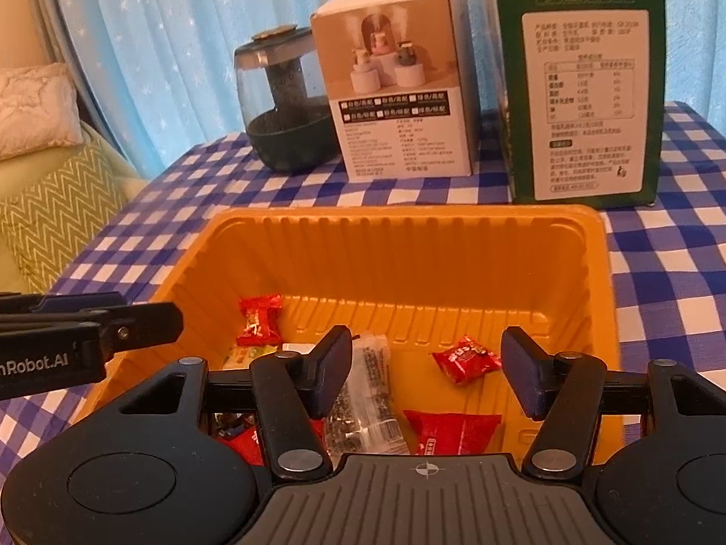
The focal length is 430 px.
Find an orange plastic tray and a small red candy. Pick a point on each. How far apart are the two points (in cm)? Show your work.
Orange plastic tray: pixel (405, 231), depth ≈ 26.5 cm
Small red candy: pixel (465, 359), depth ≈ 23.0 cm
Difference in the image plane ≈ 7.8 cm
Depth difference = 26.5 − 23.0 = 3.5 cm
Straight-line distance = √(difference in the image plane² + depth difference²) = √(7.8² + 3.5²) = 8.5 cm
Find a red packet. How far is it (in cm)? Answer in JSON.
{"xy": [457, 431], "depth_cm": 19.1}
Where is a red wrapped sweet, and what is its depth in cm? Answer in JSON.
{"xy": [258, 318], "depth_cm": 28.0}
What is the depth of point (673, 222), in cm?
31.7
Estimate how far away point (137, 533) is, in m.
0.035
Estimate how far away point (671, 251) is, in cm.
29.1
